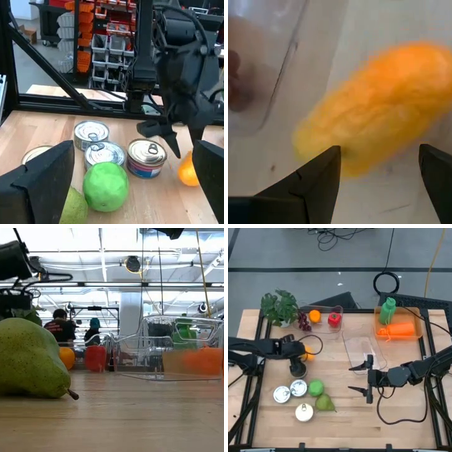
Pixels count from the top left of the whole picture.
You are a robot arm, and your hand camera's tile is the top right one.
Forward gap along the approach axis between gripper tips and the mango at pixel 379,104 in cm? -> Estimated 1.1 centimetres.
vertical distance from gripper axis to the mango at pixel 379,104 (tool frame) in cm? -> Go 2.2 centimetres up.
